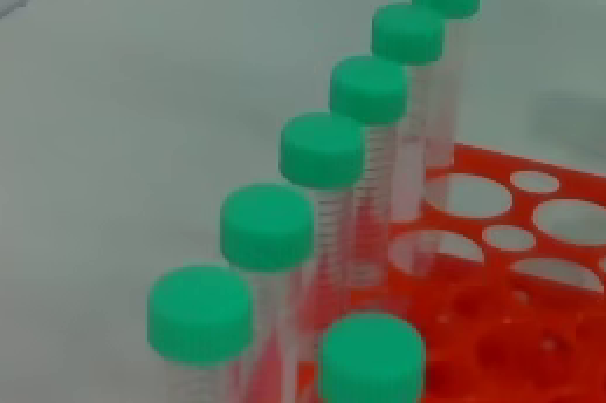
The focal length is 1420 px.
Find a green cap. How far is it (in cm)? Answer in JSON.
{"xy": [373, 371], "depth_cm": 26.8}
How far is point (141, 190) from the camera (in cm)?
52.1
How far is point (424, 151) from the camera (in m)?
0.424
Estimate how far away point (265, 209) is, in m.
0.310
